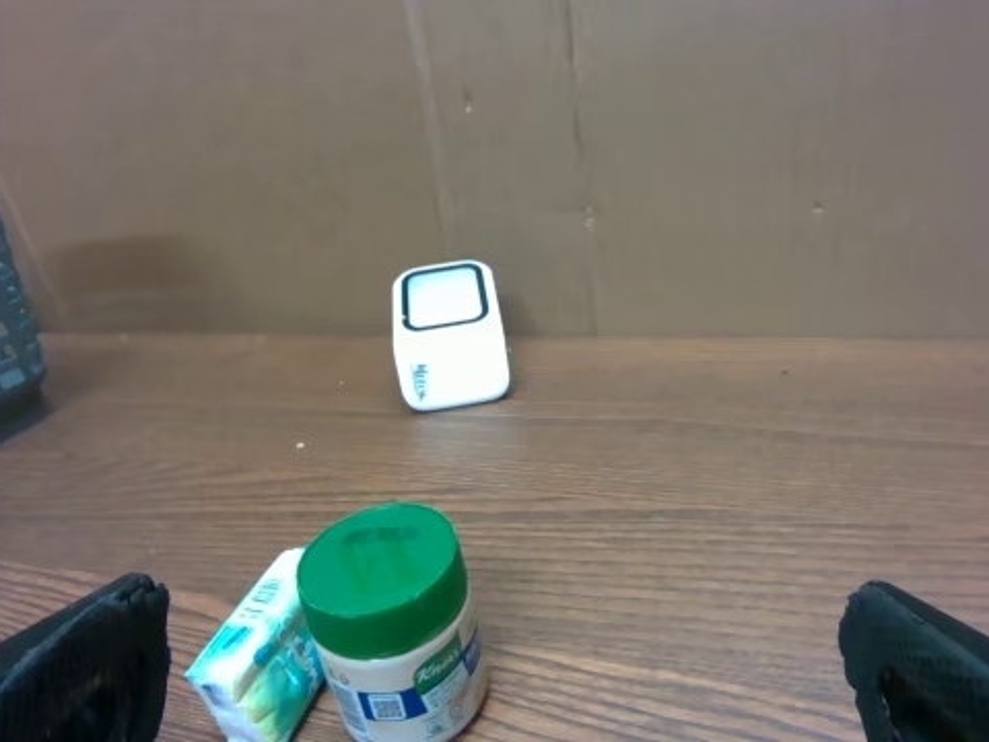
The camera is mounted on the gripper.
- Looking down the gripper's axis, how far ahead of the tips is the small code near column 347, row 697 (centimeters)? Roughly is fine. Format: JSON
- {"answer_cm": 11}
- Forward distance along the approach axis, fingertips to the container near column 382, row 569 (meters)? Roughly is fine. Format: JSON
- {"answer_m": 0.13}
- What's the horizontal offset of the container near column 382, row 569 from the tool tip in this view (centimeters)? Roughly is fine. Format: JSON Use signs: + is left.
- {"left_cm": 6}
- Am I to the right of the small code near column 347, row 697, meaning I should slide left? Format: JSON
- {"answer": true}
